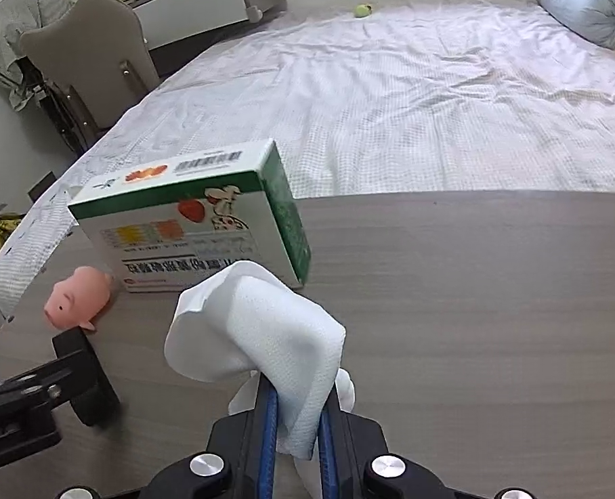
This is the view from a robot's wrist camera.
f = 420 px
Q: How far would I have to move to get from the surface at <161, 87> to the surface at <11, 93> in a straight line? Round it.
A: ~0.76 m
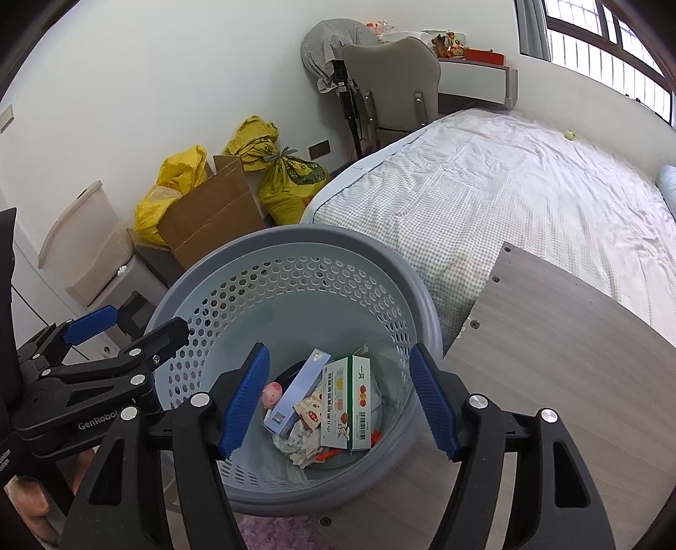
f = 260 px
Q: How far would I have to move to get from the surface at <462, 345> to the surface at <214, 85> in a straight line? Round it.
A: ~1.32 m
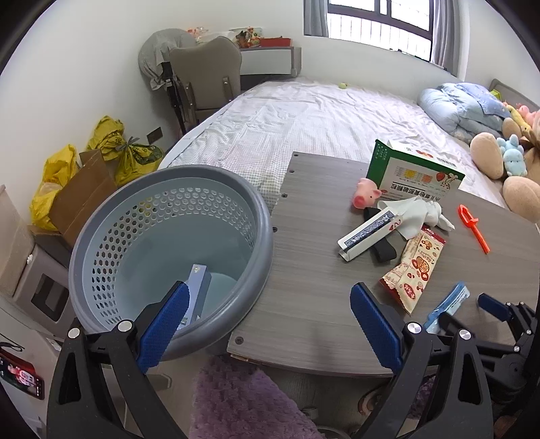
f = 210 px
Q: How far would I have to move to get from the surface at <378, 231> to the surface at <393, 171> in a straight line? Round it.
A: ~0.09 m
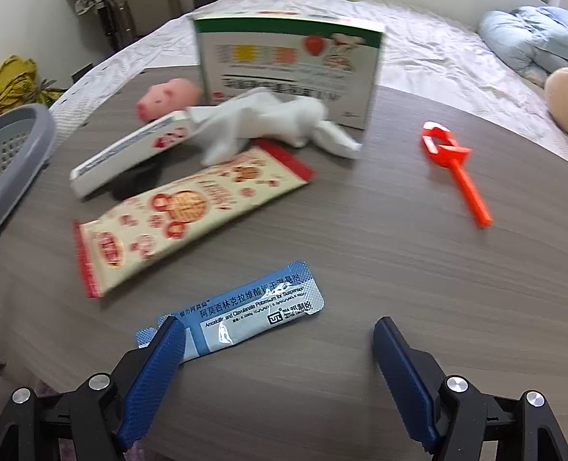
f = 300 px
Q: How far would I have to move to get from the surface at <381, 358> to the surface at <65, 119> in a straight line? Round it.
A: ~0.62 m
